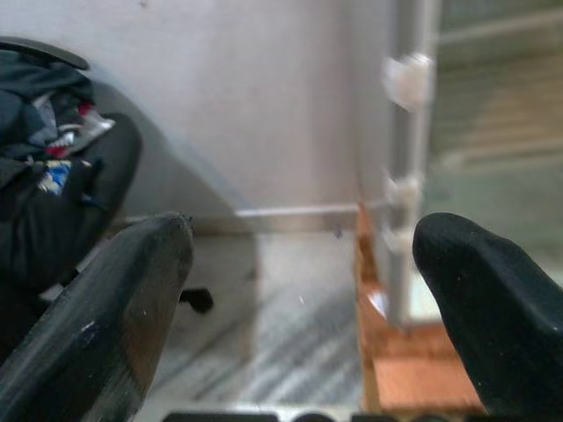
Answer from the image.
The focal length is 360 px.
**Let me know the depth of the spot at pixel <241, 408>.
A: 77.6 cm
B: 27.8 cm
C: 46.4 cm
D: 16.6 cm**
A

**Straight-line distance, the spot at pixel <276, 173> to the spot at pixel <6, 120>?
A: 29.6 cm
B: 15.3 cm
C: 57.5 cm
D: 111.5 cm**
C

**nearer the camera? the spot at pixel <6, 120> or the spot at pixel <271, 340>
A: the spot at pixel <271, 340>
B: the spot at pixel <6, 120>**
B

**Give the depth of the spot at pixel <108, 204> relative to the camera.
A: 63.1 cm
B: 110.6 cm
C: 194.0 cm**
A

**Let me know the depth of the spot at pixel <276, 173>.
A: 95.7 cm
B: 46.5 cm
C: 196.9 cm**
A

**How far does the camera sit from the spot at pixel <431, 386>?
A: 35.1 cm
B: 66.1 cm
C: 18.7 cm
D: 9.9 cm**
B

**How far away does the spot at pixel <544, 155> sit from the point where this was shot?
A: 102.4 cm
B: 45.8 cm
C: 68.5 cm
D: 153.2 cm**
B

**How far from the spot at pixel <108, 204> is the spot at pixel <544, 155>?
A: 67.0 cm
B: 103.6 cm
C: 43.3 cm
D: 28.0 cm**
A

